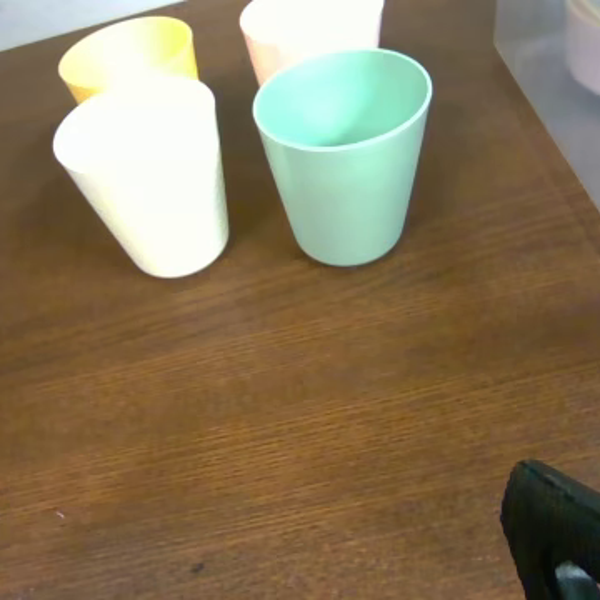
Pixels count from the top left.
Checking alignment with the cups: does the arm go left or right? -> right
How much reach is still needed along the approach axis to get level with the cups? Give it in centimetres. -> 14.5 cm
